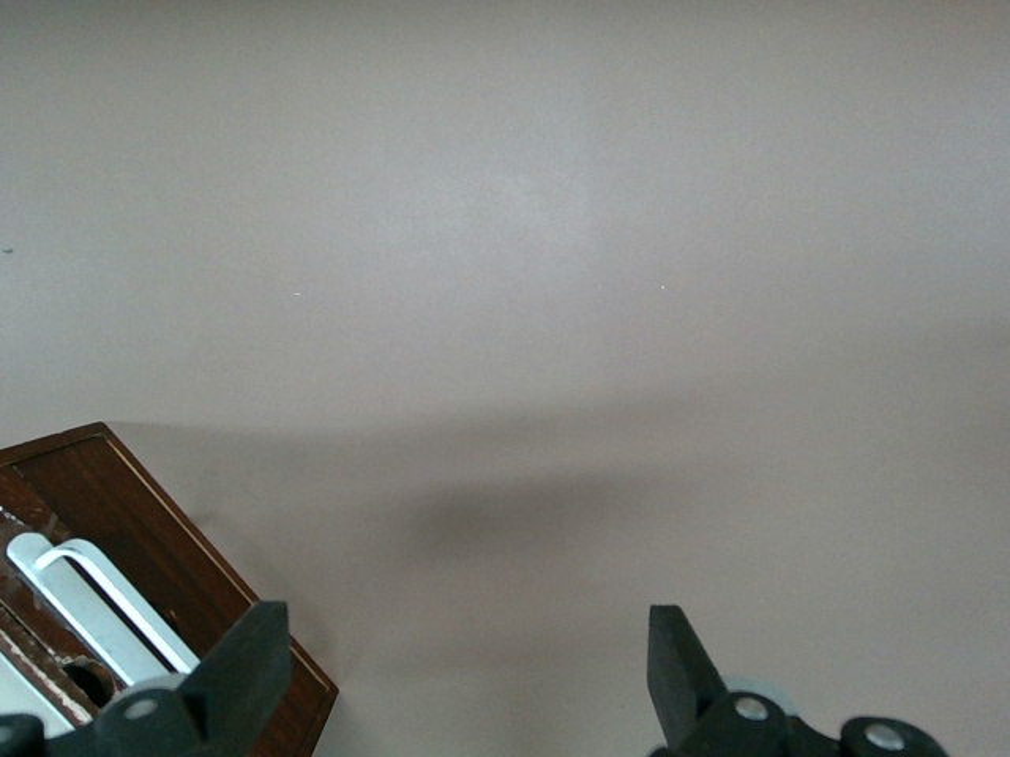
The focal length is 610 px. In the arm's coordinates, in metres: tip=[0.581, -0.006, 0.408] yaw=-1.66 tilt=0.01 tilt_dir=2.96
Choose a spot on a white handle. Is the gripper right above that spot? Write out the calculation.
White handle: pixel (90, 596)
Spot straight below the gripper: (494, 365)
Offset right in the picture ~ -0.276 m
Offset up in the picture ~ -0.130 m
Picture right, in the arm's axes = (cos(yaw), sin(yaw)) = (cos(-1.66), sin(-1.66)) = (-0.089, -0.996)
Picture up, in the arm's axes = (-sin(yaw), cos(yaw)) = (0.996, -0.089)
Move = offset right * picture right + offset up * picture up = -0.276 * (-0.089, -0.996) + (-0.130) * (0.996, -0.089) = (-0.105, 0.286) m
Goal = tip + move = (0.581, -0.006) + (-0.105, 0.286) = (0.476, 0.280) m
Distance to move = sqrt((-0.105)**2 + 0.286**2) = 0.305 m
Lined up (within 0.02 m)? 0.305 >= 0.02, so no
